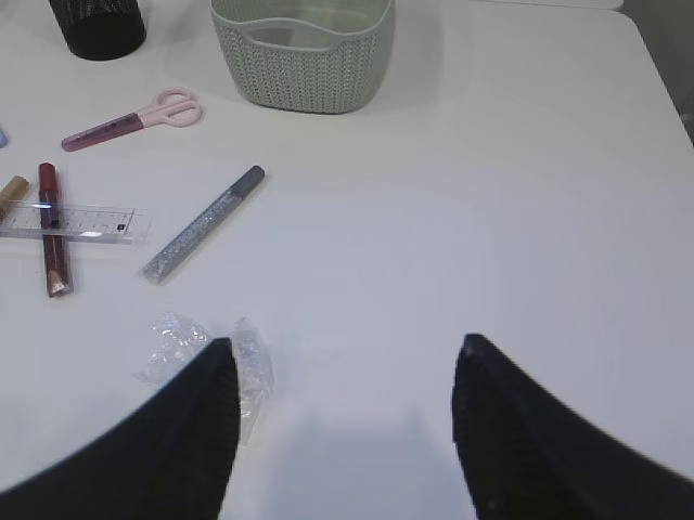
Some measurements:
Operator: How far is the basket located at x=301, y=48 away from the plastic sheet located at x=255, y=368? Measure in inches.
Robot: 10.1
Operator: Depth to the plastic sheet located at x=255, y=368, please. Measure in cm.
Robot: 34.6
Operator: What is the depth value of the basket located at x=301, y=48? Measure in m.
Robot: 0.434
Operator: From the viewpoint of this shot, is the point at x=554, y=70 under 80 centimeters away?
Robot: yes
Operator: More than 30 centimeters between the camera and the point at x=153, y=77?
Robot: yes
